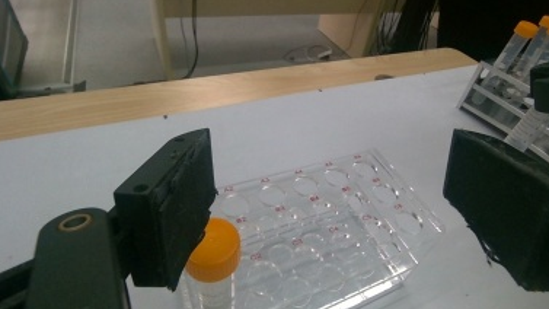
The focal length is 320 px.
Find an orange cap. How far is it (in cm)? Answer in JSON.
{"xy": [211, 264], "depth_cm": 10.7}
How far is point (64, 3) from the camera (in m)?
2.151
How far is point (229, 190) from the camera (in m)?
0.196
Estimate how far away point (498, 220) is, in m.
0.078
